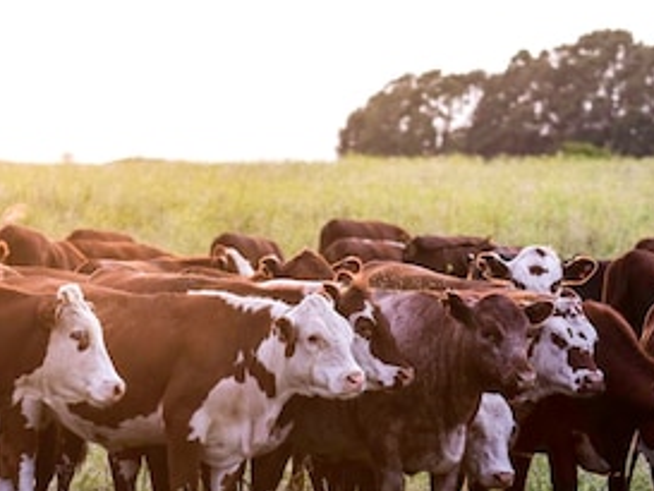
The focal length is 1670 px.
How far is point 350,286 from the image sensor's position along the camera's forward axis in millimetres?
9121

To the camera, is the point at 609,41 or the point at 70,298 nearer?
the point at 70,298

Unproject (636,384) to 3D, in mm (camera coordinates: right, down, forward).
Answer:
(1761, 798, 9709)

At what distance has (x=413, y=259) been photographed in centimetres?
1664

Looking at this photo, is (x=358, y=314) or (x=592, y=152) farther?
(x=592, y=152)

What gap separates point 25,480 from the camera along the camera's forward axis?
9.04 m

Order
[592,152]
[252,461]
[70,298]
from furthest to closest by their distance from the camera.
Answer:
[592,152] > [252,461] > [70,298]

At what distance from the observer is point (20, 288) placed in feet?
27.2

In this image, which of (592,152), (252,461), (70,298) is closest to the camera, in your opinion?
(70,298)

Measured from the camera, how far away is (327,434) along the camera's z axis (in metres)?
9.17

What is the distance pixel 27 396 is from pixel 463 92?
42.8 m

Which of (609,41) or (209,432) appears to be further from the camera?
(609,41)

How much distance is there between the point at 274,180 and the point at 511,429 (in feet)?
75.6

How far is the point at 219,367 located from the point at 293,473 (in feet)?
8.72

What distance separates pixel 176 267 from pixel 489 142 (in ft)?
125

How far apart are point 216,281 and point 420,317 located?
1.27 m

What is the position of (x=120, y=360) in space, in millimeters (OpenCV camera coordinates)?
(-1090, 608, 8770)

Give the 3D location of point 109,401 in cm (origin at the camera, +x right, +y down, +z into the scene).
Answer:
(-105, 75, 795)

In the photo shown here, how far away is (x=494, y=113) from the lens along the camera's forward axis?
163 ft

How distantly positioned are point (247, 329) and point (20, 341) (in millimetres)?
1338

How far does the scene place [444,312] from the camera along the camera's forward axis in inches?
368

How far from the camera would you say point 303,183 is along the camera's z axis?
3165 cm

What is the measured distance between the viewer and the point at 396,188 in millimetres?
31301
